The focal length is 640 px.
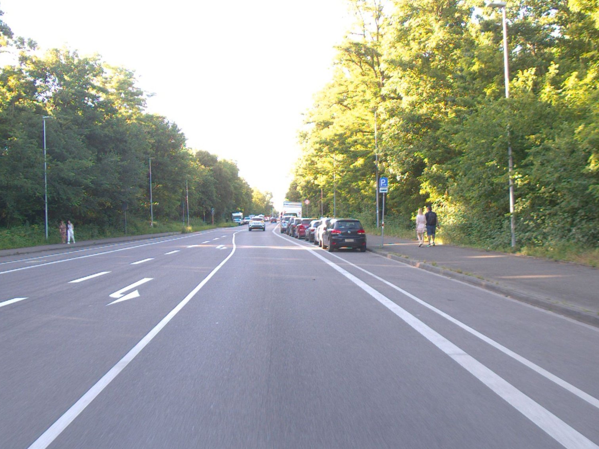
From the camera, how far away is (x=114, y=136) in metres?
53.7

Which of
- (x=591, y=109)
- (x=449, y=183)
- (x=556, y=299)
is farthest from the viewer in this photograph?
(x=449, y=183)

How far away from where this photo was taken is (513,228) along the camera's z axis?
2337cm

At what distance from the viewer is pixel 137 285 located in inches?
563

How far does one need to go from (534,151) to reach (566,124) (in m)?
2.12

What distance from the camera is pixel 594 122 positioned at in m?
18.8

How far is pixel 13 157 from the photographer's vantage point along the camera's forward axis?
1798 inches

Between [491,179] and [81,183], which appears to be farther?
[81,183]

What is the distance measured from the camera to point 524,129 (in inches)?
890

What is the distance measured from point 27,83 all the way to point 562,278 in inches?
1897

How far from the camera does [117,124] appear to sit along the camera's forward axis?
55.9 meters

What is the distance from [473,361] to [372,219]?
42.3 metres

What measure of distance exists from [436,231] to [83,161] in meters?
26.8

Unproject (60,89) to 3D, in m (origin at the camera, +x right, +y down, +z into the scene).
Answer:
(-19.39, -10.41, 51.22)

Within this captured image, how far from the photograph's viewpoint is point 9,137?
50009 mm

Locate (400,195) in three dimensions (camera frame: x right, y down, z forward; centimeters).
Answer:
(666, -181, 4220)

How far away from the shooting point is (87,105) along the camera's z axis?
183ft

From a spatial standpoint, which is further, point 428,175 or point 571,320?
point 428,175

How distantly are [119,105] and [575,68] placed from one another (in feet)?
136

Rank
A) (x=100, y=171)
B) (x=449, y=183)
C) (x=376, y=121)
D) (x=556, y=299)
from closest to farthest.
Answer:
(x=556, y=299), (x=449, y=183), (x=376, y=121), (x=100, y=171)

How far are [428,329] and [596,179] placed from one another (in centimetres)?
1094

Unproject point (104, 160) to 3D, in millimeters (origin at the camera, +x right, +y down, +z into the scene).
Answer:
(-15965, -5050, 51949)

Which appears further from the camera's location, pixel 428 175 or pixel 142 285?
pixel 428 175
